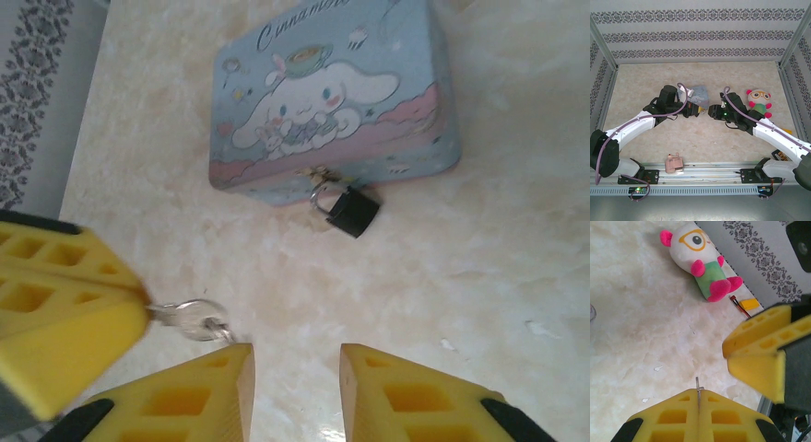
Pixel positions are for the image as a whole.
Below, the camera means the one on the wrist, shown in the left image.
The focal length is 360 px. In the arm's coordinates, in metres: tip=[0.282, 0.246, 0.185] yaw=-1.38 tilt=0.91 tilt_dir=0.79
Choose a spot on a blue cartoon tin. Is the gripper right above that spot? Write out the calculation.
Blue cartoon tin: pixel (333, 92)
Where the gripper would land: (454, 336)
Error right in the picture ≈ -0.039 m
Error up in the picture ≈ 0.151 m
Picture right, in the arm's axes = (cos(yaw), sin(yaw)) = (cos(-1.38), sin(-1.38)) = (0.190, -0.982)
Picture up, in the arm's axes = (-sin(yaw), cos(yaw)) = (0.982, 0.190)
Move = error right · picture right + error up · picture up = -0.039 · (0.190, -0.982) + 0.151 · (0.982, 0.190) = (0.141, 0.067) m
Target = tip + move = (0.282, 0.246) + (0.141, 0.067) = (0.423, 0.313) m
Length of the move = √(0.141² + 0.067²) = 0.156 m
Lined up (within 0.02 m)? 0.156 ≥ 0.02, so no
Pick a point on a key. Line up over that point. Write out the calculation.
Key: pixel (183, 318)
Where the gripper would land: (454, 336)
Error right in the picture ≈ -0.039 m
Error up in the picture ≈ 0.012 m
Picture right, in the arm's axes = (cos(yaw), sin(yaw)) = (cos(-1.38), sin(-1.38)) = (0.190, -0.982)
Picture up, in the arm's axes = (-sin(yaw), cos(yaw)) = (0.982, 0.190)
Move = error right · picture right + error up · picture up = -0.039 · (0.190, -0.982) + 0.012 · (0.982, 0.190) = (0.004, 0.041) m
Target = tip + move = (0.282, 0.246) + (0.004, 0.041) = (0.286, 0.287) m
Length of the move = √(0.004² + 0.041²) = 0.041 m
Lined up before moving (within 0.02 m)? 0.041 ≥ 0.02, so no
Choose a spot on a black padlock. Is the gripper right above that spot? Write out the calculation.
Black padlock: pixel (352, 211)
Where the gripper would land: (454, 336)
Error right in the picture ≈ -0.055 m
Error up in the picture ≈ 0.088 m
Picture right, in the arm's axes = (cos(yaw), sin(yaw)) = (cos(-1.38), sin(-1.38)) = (0.190, -0.982)
Picture up, in the arm's axes = (-sin(yaw), cos(yaw)) = (0.982, 0.190)
Move = error right · picture right + error up · picture up = -0.055 · (0.190, -0.982) + 0.088 · (0.982, 0.190) = (0.076, 0.071) m
Target = tip + move = (0.282, 0.246) + (0.076, 0.071) = (0.358, 0.317) m
Length of the move = √(0.076² + 0.071²) = 0.104 m
Lined up (within 0.02 m)? 0.104 ≥ 0.02, so no
